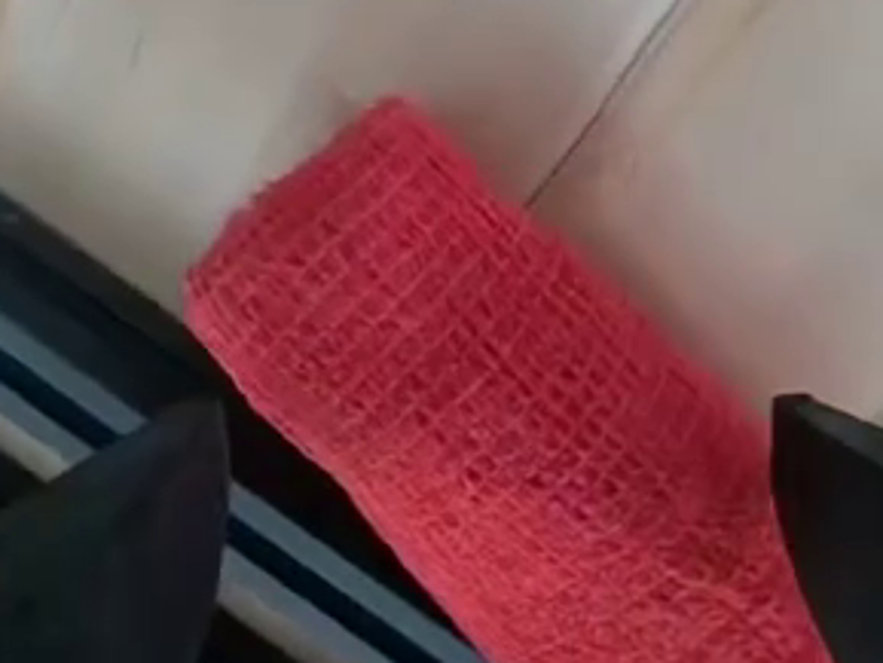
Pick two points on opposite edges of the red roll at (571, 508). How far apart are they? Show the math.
True size ≈ 4.2 cm
Endpoints: (452, 619), (714, 376)
Size in pixels = √((714 − 452)² + (619 − 376)²) = 357 px
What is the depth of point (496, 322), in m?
0.11
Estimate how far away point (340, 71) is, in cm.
12.8
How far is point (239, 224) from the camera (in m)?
0.11
